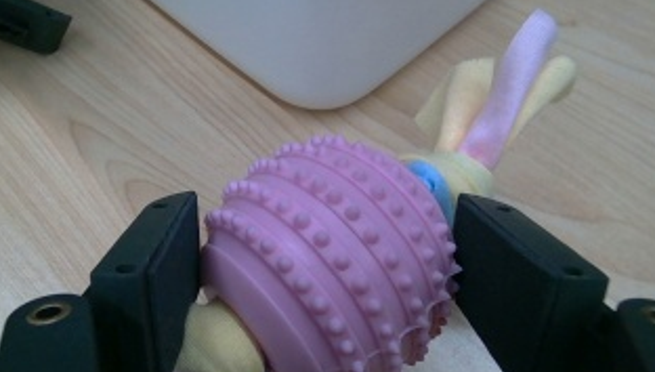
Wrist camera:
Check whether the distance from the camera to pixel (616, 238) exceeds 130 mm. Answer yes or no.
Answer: yes
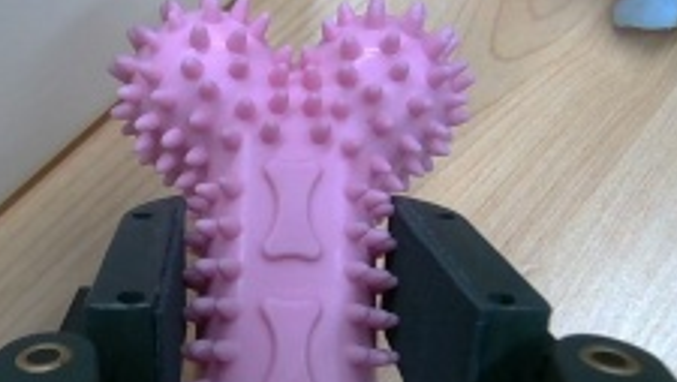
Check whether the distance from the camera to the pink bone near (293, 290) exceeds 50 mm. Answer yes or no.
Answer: yes
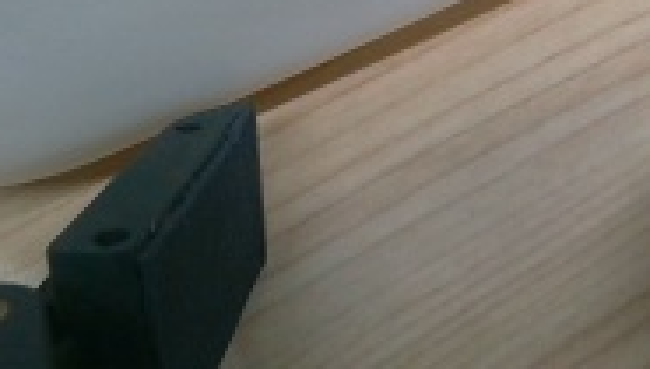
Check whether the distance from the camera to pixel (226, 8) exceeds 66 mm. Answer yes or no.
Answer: yes
